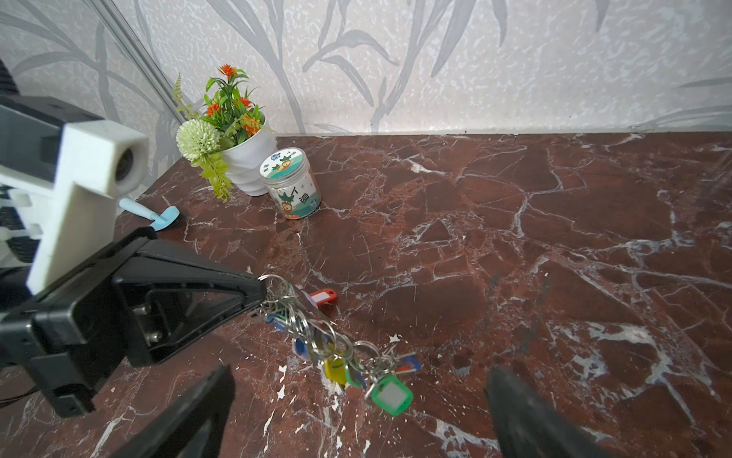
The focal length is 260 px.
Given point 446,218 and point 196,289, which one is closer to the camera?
point 196,289

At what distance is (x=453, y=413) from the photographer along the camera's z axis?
0.819 feet

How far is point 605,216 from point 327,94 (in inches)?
21.46

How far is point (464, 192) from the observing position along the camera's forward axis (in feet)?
1.360

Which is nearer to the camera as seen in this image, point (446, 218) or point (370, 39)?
point (446, 218)

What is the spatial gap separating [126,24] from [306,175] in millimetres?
644

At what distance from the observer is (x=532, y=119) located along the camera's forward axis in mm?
489

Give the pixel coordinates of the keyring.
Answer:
(312, 333)

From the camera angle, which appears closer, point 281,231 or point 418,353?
point 418,353

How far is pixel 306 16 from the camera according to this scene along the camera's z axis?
1.617 feet

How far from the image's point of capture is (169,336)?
0.554ft

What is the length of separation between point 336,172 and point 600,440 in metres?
0.482

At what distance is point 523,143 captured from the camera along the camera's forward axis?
17.77 inches

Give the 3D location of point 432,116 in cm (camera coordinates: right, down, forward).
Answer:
(16.1, -22.8, 54.8)

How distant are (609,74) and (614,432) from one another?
0.471 meters

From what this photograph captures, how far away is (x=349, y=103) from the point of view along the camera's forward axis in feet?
1.940

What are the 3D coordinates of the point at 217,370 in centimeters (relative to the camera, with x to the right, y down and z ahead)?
(-4.7, 4.5, 8.8)

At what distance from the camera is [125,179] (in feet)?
0.472
